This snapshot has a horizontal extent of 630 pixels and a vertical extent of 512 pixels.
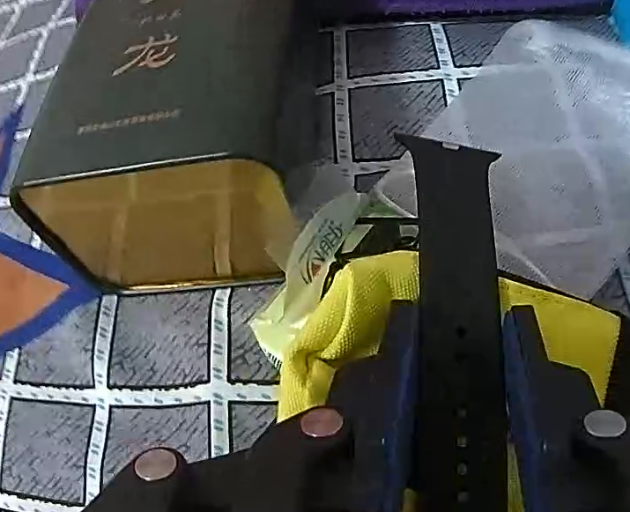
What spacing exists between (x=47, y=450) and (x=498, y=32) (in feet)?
0.777

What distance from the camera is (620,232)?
0.155 metres

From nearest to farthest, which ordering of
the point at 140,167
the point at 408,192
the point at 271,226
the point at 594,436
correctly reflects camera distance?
1. the point at 594,436
2. the point at 140,167
3. the point at 271,226
4. the point at 408,192

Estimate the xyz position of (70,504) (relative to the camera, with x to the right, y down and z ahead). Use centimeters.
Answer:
(-8.1, 7.8, 14.5)

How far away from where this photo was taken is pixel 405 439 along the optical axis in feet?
0.279

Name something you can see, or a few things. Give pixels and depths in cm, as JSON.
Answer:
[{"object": "watch strap", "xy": [460, 321], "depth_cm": 11.5}]

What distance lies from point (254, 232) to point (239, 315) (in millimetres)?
33

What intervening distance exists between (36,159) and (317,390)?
0.304 ft

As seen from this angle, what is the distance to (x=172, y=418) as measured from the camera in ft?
0.510

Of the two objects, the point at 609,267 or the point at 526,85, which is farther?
the point at 526,85

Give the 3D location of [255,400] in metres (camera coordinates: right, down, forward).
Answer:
(-0.019, 0.042, 0.154)

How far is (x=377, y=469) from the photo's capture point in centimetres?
7.7

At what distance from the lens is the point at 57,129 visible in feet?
0.438

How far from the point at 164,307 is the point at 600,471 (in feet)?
0.458

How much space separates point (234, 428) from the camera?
15.1 cm

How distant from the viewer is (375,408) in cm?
8.8

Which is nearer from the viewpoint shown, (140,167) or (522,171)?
(140,167)

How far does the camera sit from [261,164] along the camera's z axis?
0.397 ft
